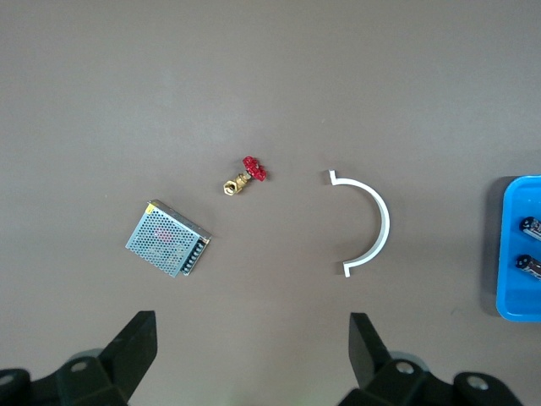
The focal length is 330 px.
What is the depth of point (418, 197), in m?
0.596
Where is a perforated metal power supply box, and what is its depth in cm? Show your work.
Location: (166, 238)
Edge pixels: (139, 222), (197, 259)
Size in pixels = √((197 - 139)² + (259 - 222)²) = 69 px
Real size ≈ 12.5 cm
Depth = focal length × real size / size in pixels = 330 × 12.5 / 69 = 59.8 cm
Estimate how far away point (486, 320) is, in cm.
62.4
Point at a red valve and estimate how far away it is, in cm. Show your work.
Location: (256, 171)
Edge pixels: (245, 157), (263, 180)
Size in pixels = √((263 - 245)² + (180 - 157)²) = 29 px
Real size ≈ 5.0 cm
Depth = focal length × real size / size in pixels = 330 × 5.0 / 29 = 56.9 cm
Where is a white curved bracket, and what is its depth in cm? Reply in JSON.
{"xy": [385, 219], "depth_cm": 58.5}
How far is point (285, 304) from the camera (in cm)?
64.5
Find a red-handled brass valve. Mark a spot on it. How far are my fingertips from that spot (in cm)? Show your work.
Where the fingertips would meet: pixel (252, 330), depth ≈ 16.4 cm
Red-handled brass valve: pixel (233, 186), depth ≈ 59.6 cm
Forward = object depth - fingertip depth = 59.6 - 16.4 = 43.2 cm
Right of the fingertips ≈ -6.1 cm
Down from the fingertips ≈ -9.9 cm
Straight-line distance = √(forward² + right² + down²) = √(43.2² + (-6.1)² + (-9.9)²) = 44.7 cm
